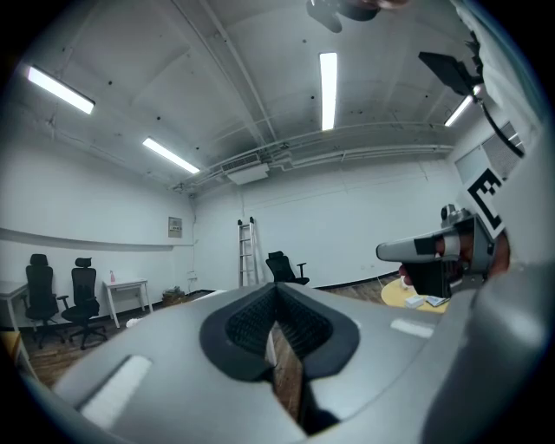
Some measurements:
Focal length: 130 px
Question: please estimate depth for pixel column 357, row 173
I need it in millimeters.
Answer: Roughly 2520 millimeters.

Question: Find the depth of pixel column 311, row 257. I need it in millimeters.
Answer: 2546 millimeters or so.

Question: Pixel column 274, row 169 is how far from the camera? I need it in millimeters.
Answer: It's about 3038 millimeters away.

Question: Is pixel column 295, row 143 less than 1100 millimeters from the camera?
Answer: no

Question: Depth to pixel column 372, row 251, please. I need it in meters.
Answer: It's about 2.242 meters away.

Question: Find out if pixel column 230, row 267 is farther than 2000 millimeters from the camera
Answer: yes

